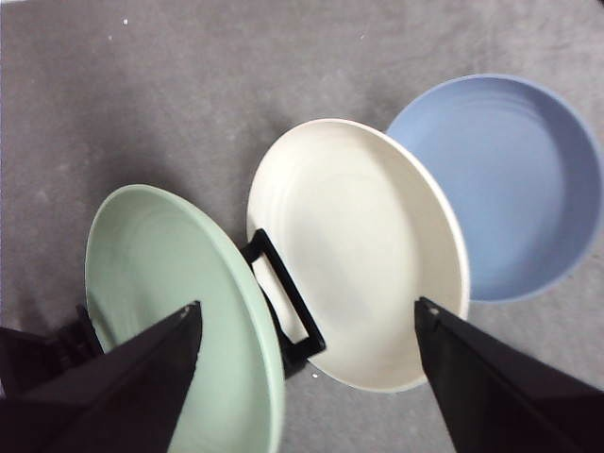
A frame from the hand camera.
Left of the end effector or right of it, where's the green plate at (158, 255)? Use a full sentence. Measured against the claw, the green plate at (158, 255) lies left.
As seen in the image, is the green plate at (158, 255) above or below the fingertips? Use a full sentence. In the image, the green plate at (158, 255) is above the fingertips.
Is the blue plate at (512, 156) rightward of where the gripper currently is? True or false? True.
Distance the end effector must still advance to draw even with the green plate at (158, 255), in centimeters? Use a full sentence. Looking down the gripper's axis, the fingertips are behind the green plate at (158, 255) by 15.9 centimeters.
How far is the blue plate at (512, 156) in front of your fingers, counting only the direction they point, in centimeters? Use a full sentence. The fingertips would draw even with the blue plate at (512, 156) after a forward move of 26.5 centimeters.
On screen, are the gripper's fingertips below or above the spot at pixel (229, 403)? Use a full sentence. The gripper's fingertips appear above the spot at pixel (229, 403) in the frame.
